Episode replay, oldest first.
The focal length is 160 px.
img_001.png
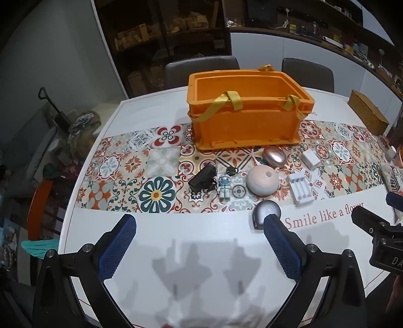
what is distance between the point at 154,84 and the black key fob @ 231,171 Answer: Close to 46.0 inches.
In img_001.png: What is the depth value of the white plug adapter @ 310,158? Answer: It's about 12.4 inches away.
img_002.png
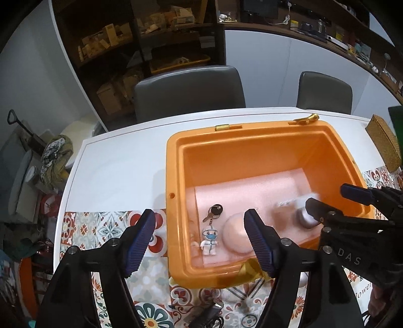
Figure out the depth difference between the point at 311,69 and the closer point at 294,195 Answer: About 14.3 inches.
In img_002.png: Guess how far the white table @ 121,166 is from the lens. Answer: 15.1 inches from the camera.
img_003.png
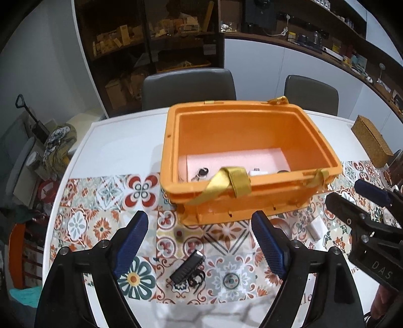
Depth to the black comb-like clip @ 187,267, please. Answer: Roughly 8.7 inches from the viewpoint.
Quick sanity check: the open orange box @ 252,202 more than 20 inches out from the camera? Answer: no
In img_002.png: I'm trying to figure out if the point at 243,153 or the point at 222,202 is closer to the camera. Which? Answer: It's the point at 243,153.
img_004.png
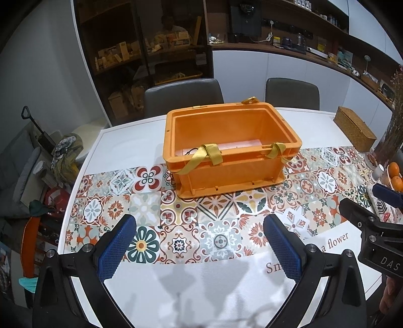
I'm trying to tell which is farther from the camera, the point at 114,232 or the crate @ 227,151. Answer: The farther one is the crate @ 227,151.
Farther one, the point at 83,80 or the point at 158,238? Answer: I think the point at 83,80.
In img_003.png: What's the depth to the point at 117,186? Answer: 13.8 inches.
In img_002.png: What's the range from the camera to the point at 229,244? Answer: 8.9 inches, roughly.
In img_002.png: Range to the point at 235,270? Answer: The depth is 4.5 inches.
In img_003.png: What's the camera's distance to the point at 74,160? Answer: It's roughly 16.5 inches from the lens.
